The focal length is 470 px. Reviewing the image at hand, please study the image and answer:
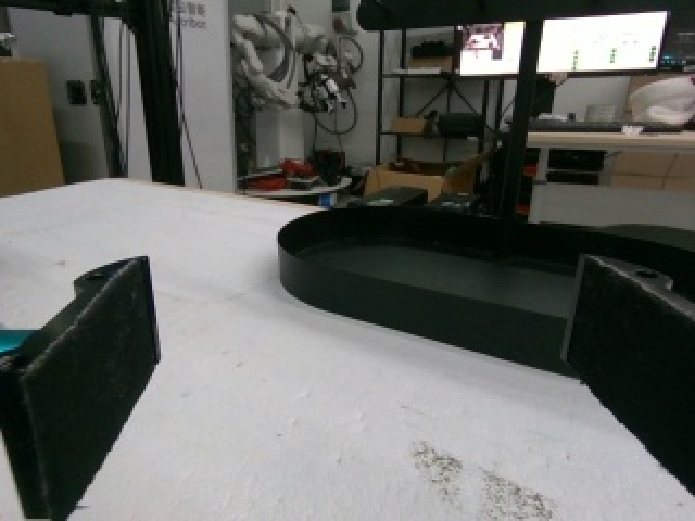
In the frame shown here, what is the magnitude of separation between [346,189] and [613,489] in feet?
10.451

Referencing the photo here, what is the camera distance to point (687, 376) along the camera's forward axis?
2.54 inches

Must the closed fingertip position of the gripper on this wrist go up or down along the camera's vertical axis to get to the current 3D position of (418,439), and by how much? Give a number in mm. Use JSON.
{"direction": "down", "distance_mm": 65}

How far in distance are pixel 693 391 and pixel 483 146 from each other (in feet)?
10.470

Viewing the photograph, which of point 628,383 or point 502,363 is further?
point 502,363

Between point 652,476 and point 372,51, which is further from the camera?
point 372,51

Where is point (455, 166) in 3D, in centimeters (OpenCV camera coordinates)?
(62.7, -55.7, 284.3)

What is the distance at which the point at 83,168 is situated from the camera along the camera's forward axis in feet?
7.102

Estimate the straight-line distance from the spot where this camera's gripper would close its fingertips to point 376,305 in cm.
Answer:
16.4

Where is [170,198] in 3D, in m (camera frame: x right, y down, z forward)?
(-0.222, -0.077, 0.576)

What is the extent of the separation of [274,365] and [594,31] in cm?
167.9

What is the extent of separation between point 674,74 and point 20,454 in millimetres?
1898

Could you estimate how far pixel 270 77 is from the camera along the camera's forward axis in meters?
2.939

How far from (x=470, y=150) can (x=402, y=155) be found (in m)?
0.468

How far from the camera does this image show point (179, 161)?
1.470 metres

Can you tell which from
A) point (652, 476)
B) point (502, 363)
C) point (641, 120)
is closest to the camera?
point (652, 476)

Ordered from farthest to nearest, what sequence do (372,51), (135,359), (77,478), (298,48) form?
(372,51)
(298,48)
(135,359)
(77,478)

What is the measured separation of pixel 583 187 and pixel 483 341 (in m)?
1.706

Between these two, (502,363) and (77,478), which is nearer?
(77,478)

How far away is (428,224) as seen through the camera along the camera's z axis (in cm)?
40.5

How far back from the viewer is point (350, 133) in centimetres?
352.0

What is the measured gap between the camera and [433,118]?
3178 mm

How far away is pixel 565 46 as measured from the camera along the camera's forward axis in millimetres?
1550

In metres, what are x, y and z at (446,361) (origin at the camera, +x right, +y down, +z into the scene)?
(0.050, 0.052, 0.246)

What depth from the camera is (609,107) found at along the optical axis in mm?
1597

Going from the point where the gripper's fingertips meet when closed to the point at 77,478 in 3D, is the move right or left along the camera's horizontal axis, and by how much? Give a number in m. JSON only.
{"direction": "left", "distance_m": 0.040}

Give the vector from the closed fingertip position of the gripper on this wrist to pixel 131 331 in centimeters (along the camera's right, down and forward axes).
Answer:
(-4.0, 0.7, -2.7)
